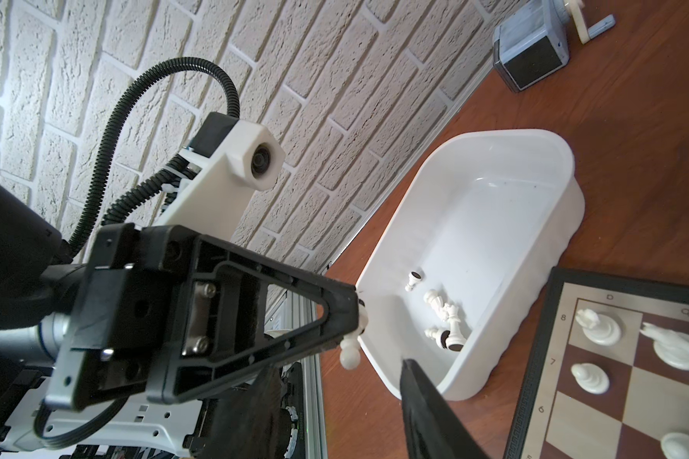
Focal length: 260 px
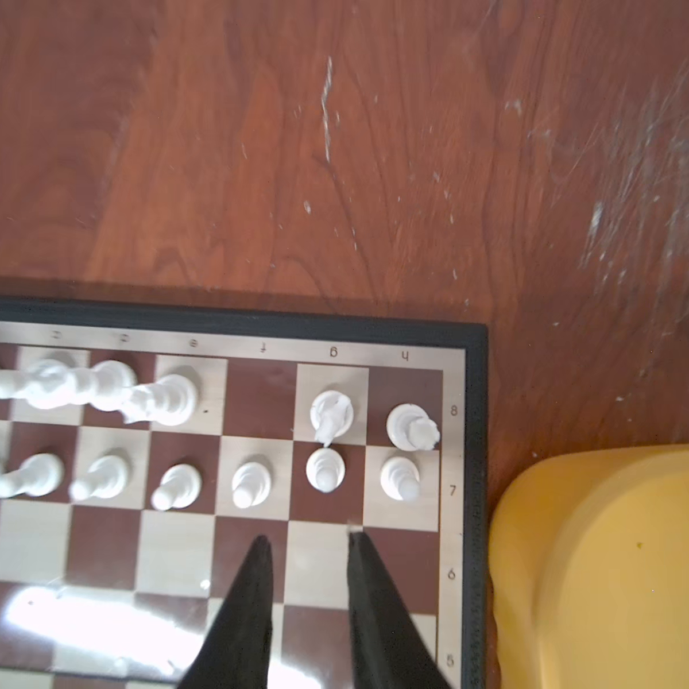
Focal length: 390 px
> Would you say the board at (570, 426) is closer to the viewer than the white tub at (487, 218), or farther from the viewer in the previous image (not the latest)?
closer
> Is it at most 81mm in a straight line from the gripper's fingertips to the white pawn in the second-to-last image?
no
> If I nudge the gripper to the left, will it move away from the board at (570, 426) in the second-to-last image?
yes
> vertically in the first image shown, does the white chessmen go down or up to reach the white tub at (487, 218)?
up
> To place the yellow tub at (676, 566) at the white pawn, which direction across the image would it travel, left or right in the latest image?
left
